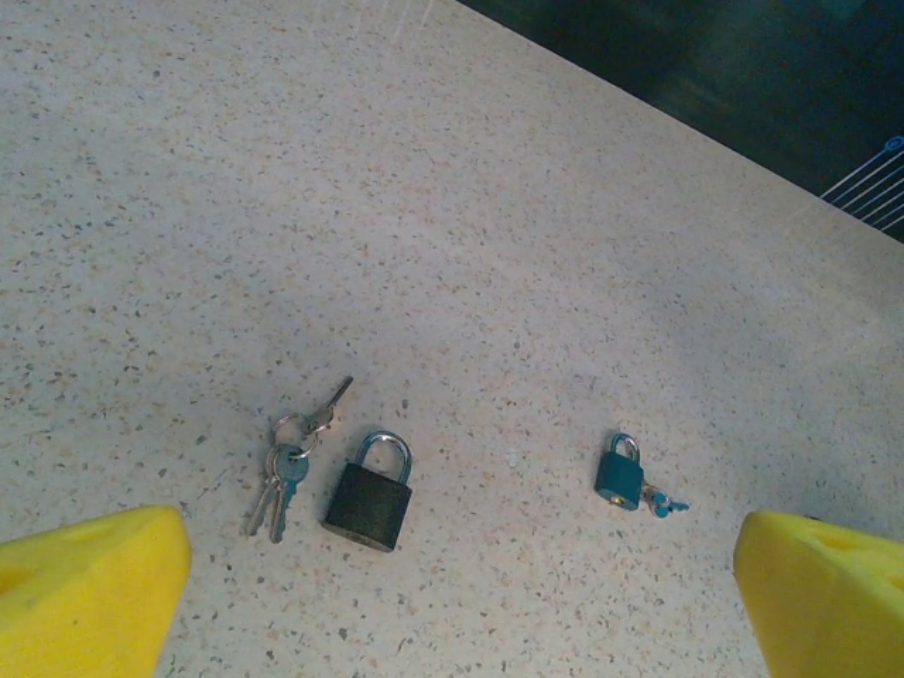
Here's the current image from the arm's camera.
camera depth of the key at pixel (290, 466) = 9 inches.
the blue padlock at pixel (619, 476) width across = 1 inch.
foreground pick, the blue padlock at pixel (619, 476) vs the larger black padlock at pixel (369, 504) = The larger black padlock.
